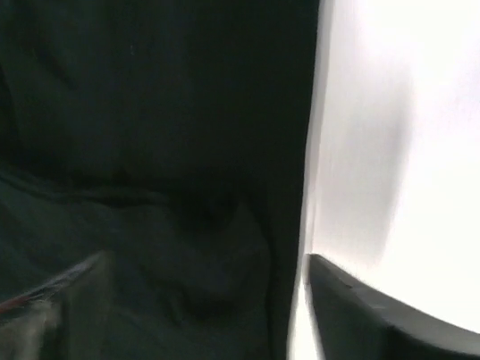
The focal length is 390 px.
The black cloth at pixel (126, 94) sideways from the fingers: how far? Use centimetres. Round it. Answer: left by 4 centimetres
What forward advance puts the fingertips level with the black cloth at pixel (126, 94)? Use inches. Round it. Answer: around 4 inches
